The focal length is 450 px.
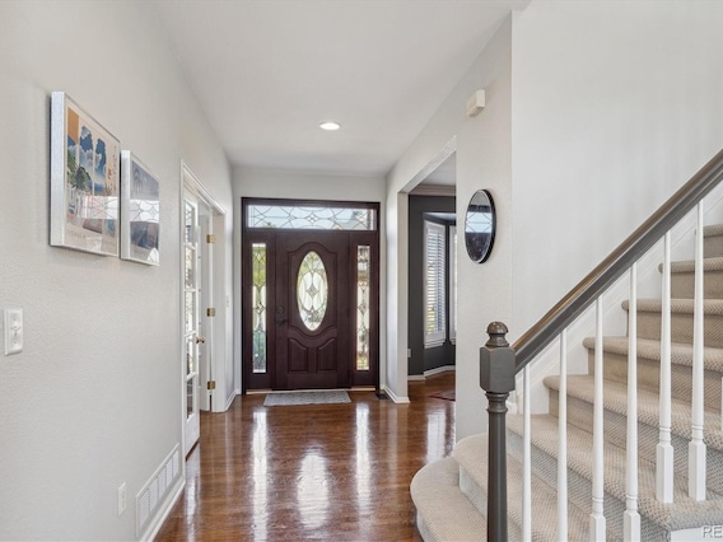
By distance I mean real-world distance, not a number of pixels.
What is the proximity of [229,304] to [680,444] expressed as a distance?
4.54 meters

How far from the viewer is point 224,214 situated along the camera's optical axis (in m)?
4.86

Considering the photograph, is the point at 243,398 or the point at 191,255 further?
the point at 243,398

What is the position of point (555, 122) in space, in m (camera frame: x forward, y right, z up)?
(2.40, 1.05, 0.80)

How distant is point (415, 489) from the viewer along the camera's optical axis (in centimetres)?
239

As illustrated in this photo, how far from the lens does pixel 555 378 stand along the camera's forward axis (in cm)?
229

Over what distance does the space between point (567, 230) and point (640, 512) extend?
1.44 metres

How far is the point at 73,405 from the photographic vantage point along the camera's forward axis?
1523 millimetres

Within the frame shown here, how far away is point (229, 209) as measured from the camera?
205 inches

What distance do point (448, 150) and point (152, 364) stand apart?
97.0 inches

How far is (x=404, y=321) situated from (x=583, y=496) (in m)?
3.53

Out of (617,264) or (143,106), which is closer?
(617,264)

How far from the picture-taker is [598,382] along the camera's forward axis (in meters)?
1.31

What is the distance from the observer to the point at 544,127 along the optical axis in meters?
2.38

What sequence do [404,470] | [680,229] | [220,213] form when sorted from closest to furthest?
[680,229]
[404,470]
[220,213]

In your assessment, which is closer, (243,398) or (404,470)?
(404,470)

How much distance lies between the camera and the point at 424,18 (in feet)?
7.80

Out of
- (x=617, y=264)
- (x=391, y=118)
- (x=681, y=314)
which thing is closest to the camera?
(x=617, y=264)

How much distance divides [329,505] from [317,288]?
3.33m

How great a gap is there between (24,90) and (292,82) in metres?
2.11

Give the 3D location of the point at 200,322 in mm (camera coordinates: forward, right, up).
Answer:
(4502, -1580, -508)

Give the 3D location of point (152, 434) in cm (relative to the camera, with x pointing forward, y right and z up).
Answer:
(237, -108, -84)

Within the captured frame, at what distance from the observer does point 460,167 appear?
3.09m
